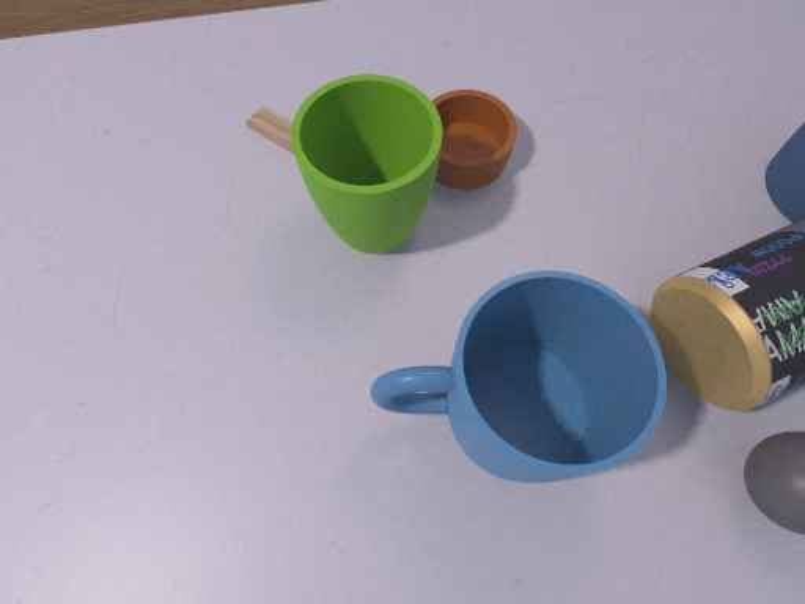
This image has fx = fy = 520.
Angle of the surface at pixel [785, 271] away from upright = 72 deg
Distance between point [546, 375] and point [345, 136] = 16.1 centimeters
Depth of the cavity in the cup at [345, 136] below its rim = 7.4 centimeters
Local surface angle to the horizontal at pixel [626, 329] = 90 deg
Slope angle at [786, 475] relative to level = 49 deg
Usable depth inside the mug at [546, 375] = 7.2 centimeters
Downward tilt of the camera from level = 66 deg
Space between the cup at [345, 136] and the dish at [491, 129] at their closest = 1.6 centimeters
